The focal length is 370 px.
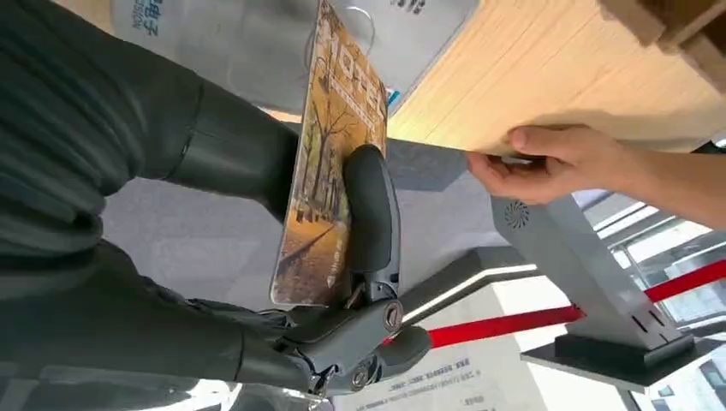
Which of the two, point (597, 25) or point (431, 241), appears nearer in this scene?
point (597, 25)

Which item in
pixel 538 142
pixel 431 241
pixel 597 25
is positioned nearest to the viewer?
pixel 597 25

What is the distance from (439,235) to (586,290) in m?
1.452

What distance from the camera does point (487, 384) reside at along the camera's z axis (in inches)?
110.89

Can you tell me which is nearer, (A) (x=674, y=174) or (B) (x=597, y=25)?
(B) (x=597, y=25)

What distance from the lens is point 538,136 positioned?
289mm

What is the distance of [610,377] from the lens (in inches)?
31.72

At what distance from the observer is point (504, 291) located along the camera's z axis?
2.781 m

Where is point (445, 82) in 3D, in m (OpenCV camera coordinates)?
(0.048, -0.074, 0.218)

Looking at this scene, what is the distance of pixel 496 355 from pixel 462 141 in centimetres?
290.6

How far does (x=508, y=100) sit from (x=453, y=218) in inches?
81.57

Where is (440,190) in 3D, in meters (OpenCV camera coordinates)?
(0.392, -0.091, 1.896)

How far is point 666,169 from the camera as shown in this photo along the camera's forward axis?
0.327 meters

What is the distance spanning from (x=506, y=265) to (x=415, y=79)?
9.839 ft

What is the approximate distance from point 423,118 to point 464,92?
0.099ft

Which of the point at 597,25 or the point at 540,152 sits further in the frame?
the point at 540,152

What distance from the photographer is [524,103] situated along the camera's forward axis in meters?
0.261

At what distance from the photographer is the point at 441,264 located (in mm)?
3051

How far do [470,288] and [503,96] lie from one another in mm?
2909

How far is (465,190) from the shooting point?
1.958 meters

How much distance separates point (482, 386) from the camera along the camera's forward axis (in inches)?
112.10

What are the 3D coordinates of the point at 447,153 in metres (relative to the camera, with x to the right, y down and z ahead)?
(0.364, -0.237, 1.613)

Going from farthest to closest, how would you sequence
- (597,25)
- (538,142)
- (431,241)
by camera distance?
(431,241) → (538,142) → (597,25)
